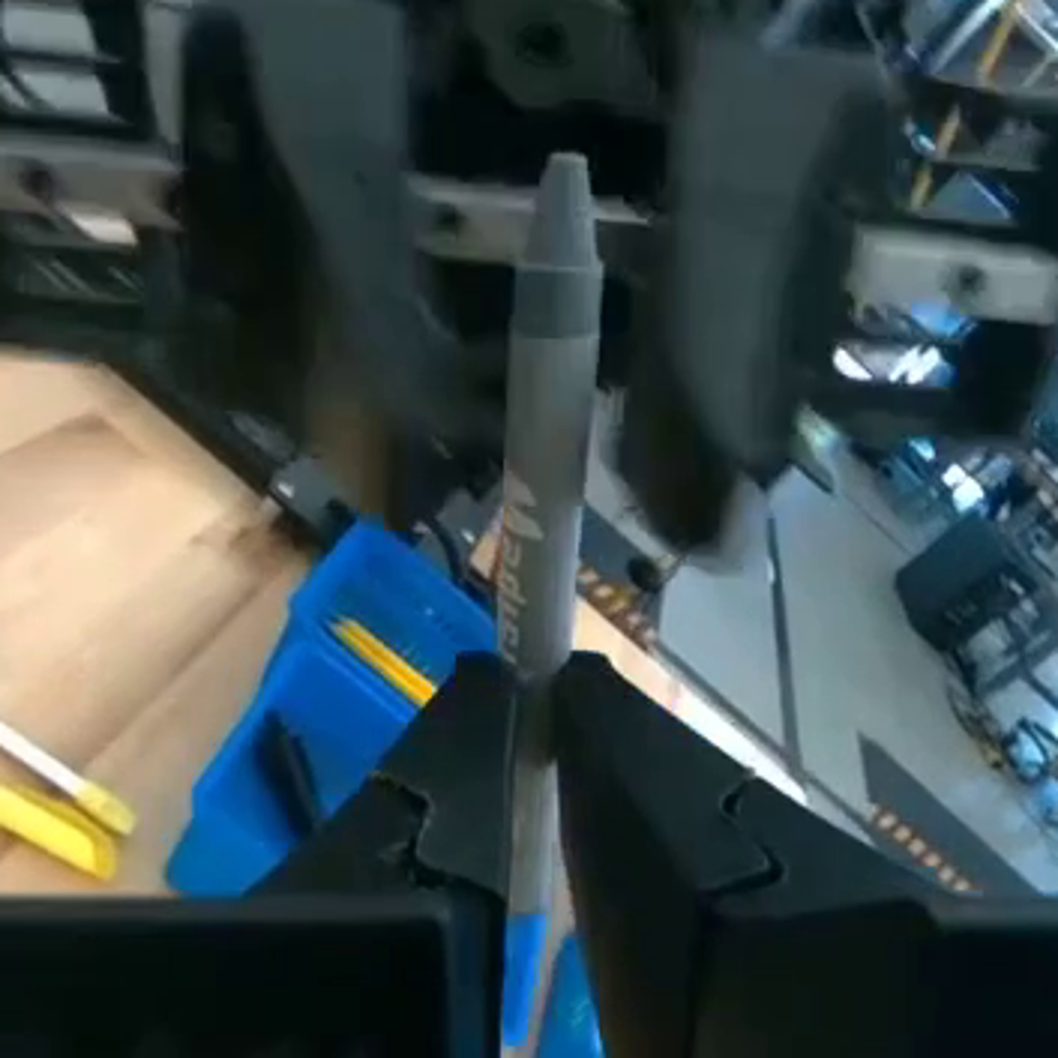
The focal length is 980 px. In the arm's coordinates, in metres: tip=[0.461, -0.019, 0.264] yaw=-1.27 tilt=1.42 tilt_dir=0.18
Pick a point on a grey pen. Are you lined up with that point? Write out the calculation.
Grey pen: at (540, 430)
Where the gripper would land if lowered vertically: below the picture
Error right in the picture ≈ -0.021 m
Error up in the picture ≈ -0.001 m
Picture right, in the arm's axes = (cos(yaw), sin(yaw)) = (cos(-1.27), sin(-1.27)) = (0.296, -0.955)
Picture up, in the arm's axes = (-sin(yaw), cos(yaw)) = (0.955, 0.296)
Move = error right × picture right + error up × picture up = -0.021 × (0.296, -0.955) + (-0.001) × (0.955, 0.296) = (-0.007, 0.020) m
Goal = tip + move = (0.461, -0.019) + (-0.007, 0.020) = (0.454, 0.001) m
Length of the move = √((-0.007)² + 0.020²) = 0.021 m
Lined up (within 0.02 m)? 0.021 ≥ 0.02, so no
